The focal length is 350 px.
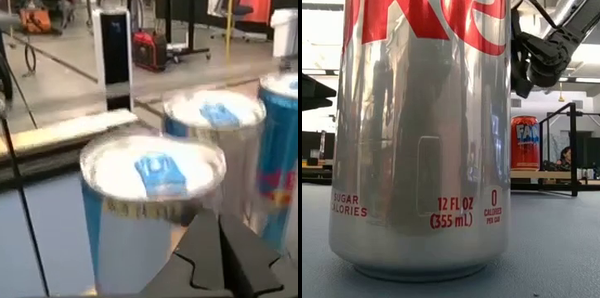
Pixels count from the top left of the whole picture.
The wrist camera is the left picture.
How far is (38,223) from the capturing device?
0.388 m

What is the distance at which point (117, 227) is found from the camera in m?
0.118

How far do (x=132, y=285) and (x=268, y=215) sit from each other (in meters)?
0.136

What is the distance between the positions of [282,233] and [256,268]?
0.602ft

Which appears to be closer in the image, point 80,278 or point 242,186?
point 242,186

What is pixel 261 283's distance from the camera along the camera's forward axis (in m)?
0.061

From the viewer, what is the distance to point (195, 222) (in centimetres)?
9.3

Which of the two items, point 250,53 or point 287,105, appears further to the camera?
point 250,53

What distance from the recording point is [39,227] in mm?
382

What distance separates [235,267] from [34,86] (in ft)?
11.380

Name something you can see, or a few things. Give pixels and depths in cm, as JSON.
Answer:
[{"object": "blue cans", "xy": [154, 210], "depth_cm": 11.3}]

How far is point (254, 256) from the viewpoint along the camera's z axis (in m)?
0.072

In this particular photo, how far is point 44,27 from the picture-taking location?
516.6 cm

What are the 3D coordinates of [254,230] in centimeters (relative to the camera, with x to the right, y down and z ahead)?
(7.5, 5.7, 24.0)

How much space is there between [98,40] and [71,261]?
56.54 inches

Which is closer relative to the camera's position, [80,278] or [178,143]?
[178,143]

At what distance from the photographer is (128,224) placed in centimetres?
11.6

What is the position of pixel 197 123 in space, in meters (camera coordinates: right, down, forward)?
(0.023, -0.012, 0.162)
